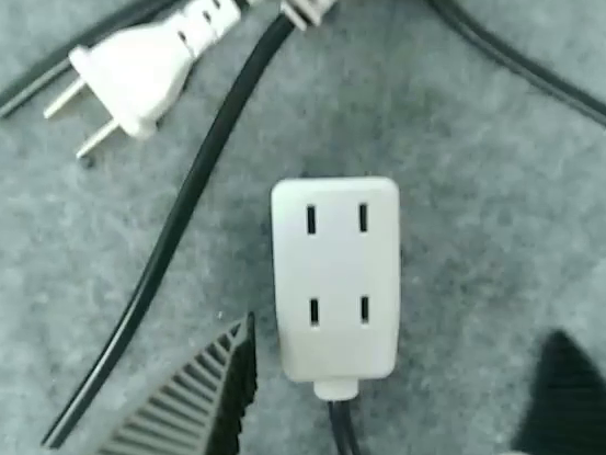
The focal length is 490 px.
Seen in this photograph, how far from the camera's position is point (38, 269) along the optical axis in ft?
0.424

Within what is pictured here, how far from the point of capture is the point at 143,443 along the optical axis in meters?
0.079

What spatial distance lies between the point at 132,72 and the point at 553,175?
0.368ft

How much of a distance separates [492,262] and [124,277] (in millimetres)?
100

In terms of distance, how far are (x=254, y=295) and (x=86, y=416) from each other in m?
0.055

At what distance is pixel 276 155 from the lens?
0.131 meters

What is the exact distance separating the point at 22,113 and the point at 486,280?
129 millimetres

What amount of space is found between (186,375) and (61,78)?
8.2 centimetres

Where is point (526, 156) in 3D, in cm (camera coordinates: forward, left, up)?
(13.6, -6.1, 1.9)

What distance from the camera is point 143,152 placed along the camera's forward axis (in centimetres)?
12.9

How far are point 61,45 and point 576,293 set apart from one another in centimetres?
15.2

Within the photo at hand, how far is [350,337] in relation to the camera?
0.380 ft

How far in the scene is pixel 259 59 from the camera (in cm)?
12.8

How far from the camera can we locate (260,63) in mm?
129

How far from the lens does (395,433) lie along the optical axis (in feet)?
0.458

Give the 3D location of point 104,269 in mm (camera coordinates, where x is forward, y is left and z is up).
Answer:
(130, 52, -11)

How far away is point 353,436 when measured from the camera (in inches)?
5.44

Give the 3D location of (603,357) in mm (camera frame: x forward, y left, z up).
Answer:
(142, -87, -38)
